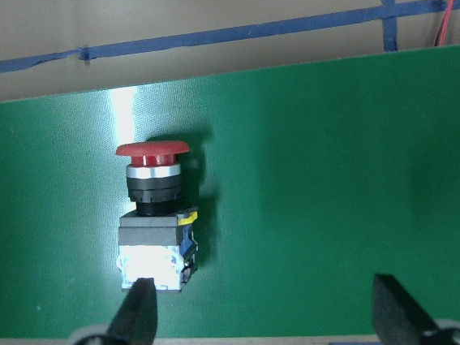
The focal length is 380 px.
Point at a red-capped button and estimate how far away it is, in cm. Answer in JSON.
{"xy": [156, 153], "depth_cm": 20.2}
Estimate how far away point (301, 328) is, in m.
0.207
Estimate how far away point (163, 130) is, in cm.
22.4
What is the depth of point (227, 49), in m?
0.288
